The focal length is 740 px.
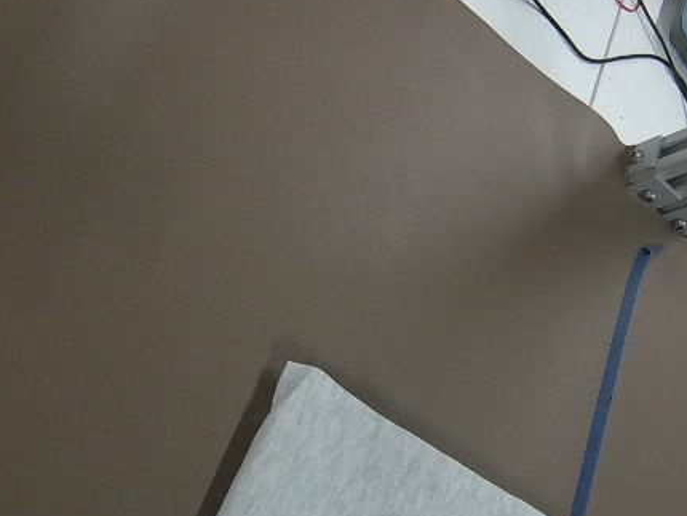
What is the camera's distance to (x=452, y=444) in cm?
35.6

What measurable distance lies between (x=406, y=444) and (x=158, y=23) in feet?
0.71

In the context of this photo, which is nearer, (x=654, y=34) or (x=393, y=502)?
(x=393, y=502)

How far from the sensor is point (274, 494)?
303 mm

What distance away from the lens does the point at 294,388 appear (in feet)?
1.04

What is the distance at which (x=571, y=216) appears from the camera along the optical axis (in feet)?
1.42

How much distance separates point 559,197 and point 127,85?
0.817 feet

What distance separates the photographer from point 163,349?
299mm

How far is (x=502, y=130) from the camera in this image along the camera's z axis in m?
0.42

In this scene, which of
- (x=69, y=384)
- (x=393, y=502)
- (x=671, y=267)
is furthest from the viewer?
(x=671, y=267)

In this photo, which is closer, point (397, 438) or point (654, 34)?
point (397, 438)

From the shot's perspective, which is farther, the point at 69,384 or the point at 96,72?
the point at 96,72

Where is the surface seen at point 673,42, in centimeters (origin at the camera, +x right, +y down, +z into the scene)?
(32.8, -21.5, 71.7)

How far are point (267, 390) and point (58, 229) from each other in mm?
105

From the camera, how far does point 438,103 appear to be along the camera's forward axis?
400 millimetres

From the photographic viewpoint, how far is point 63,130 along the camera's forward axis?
298 millimetres

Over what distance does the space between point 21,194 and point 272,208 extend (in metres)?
0.10

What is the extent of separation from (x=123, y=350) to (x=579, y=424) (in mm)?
245

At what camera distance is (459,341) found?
37.1 centimetres

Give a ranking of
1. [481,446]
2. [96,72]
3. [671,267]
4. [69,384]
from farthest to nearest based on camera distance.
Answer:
[671,267] → [481,446] → [96,72] → [69,384]

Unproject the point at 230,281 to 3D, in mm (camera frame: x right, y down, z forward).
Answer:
(-47, 10, 319)

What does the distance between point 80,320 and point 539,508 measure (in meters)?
0.24

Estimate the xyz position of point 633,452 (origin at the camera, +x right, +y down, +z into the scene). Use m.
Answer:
(0.165, 0.111, 0.415)
